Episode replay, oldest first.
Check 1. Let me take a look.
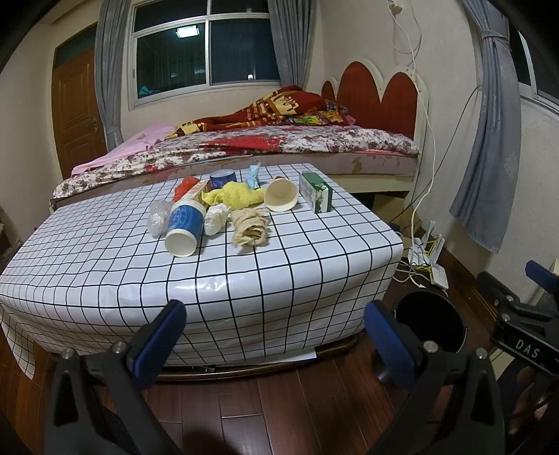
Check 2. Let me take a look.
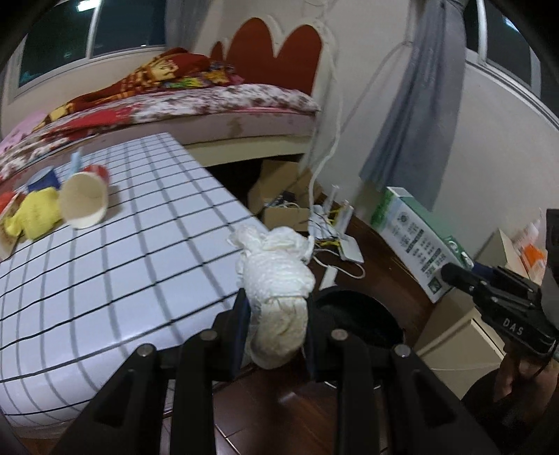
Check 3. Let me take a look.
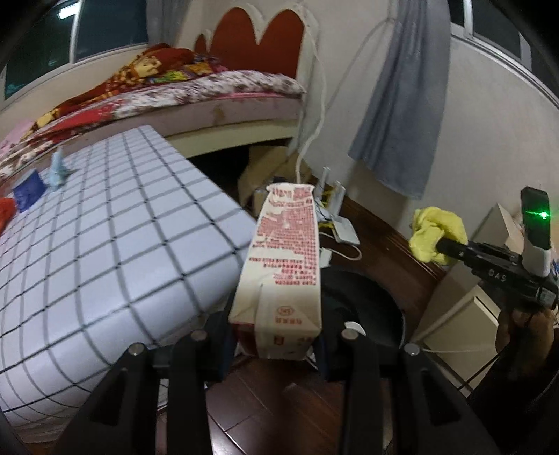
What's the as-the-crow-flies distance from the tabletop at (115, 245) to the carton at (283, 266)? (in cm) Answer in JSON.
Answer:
{"result_cm": 16}
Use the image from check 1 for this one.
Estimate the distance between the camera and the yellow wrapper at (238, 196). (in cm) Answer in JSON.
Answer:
{"result_cm": 44}
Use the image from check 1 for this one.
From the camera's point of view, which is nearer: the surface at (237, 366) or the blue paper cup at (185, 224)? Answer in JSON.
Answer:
{"result": "blue paper cup at (185, 224)"}
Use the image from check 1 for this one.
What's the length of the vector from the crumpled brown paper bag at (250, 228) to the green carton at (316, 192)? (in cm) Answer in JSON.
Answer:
{"result_cm": 16}
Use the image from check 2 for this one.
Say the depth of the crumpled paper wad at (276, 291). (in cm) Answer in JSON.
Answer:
{"result_cm": 10}
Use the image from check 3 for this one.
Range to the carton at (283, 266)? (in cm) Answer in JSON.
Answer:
{"result_cm": 10}
